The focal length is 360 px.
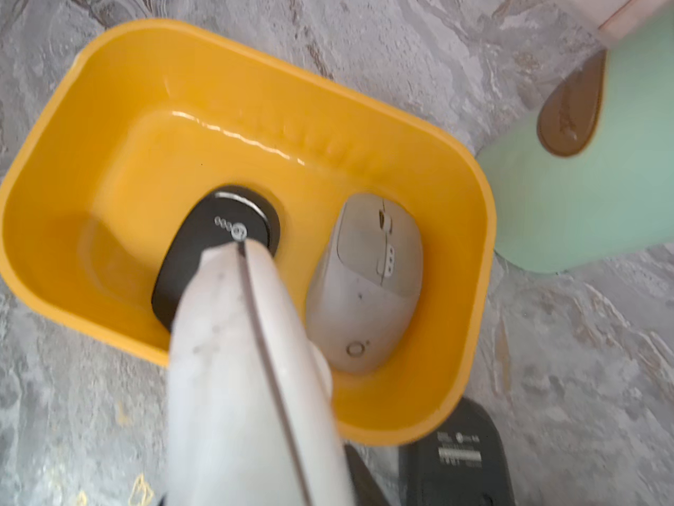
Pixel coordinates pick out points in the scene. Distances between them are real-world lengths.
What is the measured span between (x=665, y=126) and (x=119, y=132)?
0.954 feet

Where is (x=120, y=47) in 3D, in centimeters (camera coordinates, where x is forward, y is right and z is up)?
(18.5, -12.3, 10.9)

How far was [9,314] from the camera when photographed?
186 mm

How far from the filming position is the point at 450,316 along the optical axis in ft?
0.699

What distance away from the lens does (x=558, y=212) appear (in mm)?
247

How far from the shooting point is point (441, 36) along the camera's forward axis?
1.081 ft

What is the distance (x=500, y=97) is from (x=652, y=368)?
221 mm

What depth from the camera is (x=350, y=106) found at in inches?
8.49

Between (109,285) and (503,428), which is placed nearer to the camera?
(109,285)

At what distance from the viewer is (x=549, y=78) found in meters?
0.348

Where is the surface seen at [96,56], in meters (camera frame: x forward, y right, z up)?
(0.175, -0.131, 0.100)

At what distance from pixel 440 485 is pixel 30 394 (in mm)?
242

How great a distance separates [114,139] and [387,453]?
0.261 metres

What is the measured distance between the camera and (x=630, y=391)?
290 millimetres

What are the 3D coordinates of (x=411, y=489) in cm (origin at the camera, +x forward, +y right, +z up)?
(21.4, 4.1, -12.8)

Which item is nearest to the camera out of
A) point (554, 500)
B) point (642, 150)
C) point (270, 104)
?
point (642, 150)

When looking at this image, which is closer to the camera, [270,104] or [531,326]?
[270,104]

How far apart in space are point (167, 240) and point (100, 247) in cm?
4.2

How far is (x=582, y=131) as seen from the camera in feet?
0.698

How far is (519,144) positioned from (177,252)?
224 millimetres

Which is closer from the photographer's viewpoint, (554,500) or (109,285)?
(109,285)

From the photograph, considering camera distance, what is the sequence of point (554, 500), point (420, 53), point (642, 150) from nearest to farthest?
point (642, 150), point (554, 500), point (420, 53)

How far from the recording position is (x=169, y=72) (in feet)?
0.714
